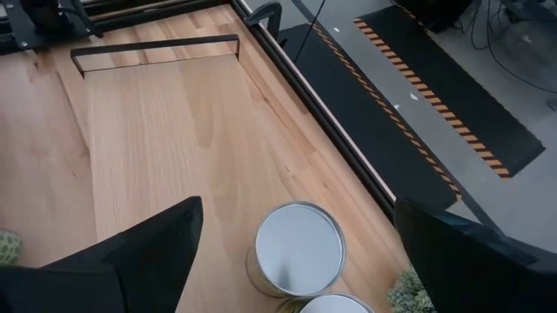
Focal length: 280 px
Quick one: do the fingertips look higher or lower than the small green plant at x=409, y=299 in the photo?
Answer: higher
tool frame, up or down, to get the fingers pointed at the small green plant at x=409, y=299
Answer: down
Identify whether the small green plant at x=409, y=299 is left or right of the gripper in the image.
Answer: right
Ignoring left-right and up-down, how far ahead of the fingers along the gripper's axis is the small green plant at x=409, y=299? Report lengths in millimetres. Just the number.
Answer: 186
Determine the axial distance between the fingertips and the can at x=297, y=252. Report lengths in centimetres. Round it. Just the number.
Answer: 7
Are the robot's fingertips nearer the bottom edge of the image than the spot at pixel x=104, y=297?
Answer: no
